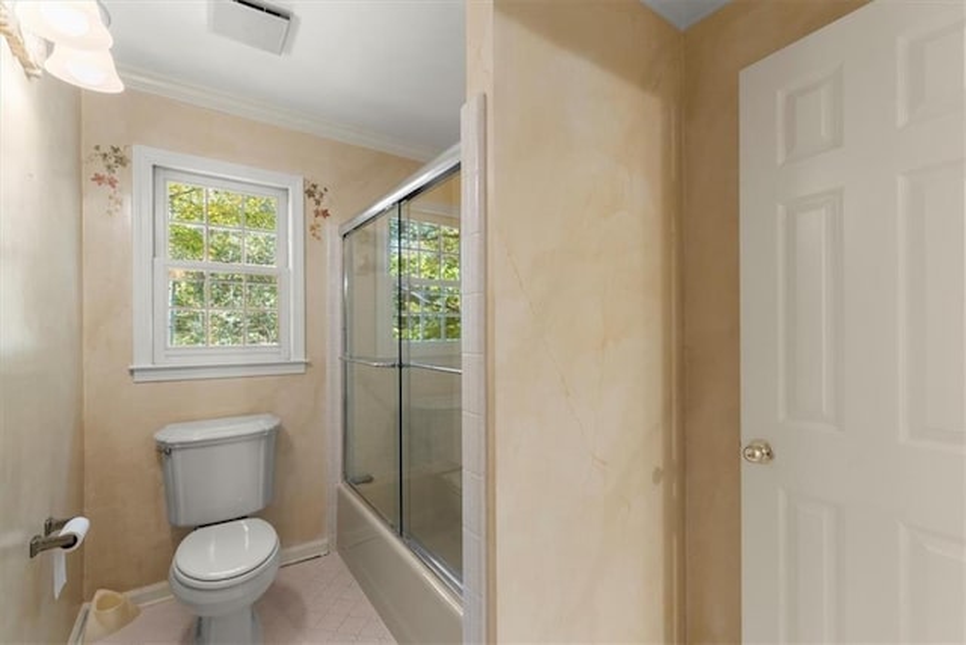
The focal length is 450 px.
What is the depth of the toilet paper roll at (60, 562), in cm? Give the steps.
Endpoints: (88, 519), (54, 598)
Real size ~ 21.6 cm
Apparent size = sqrt((88 - 54)**2 + (598 - 519)**2) = 86 px
Depth = focal length * real size / apparent size = 450 * 21.6 / 86 = 113.0 cm
